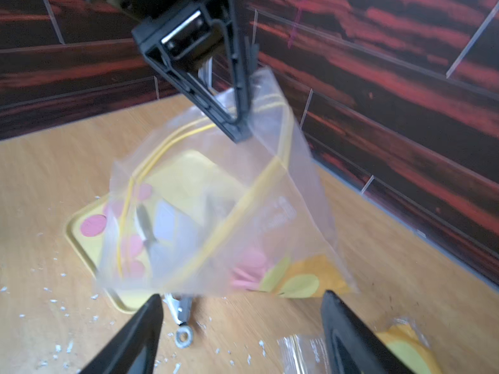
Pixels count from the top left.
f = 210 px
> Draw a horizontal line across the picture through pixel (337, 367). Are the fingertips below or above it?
above
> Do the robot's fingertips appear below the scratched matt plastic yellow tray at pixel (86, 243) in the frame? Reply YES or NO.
YES
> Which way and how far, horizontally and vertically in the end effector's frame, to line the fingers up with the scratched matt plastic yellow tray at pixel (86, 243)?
left 26.1 cm, then down 16.4 cm
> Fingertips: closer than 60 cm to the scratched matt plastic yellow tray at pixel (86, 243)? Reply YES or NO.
YES
